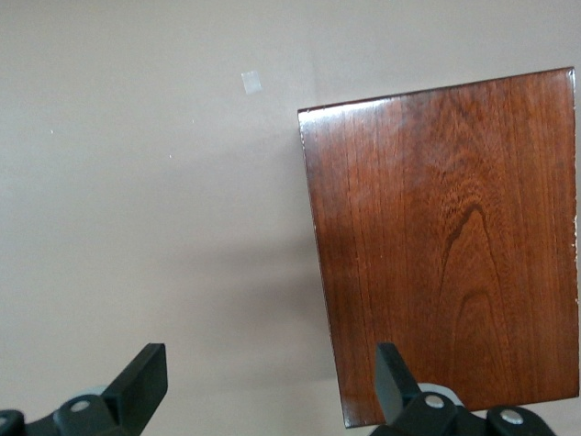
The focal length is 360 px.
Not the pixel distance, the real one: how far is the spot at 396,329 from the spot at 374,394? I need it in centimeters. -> 7.8
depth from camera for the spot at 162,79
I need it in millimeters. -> 525
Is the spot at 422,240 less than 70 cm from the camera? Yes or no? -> yes
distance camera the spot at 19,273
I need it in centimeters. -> 57.5
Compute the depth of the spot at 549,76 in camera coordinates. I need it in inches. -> 12.6
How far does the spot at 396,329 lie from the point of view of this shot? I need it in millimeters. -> 363
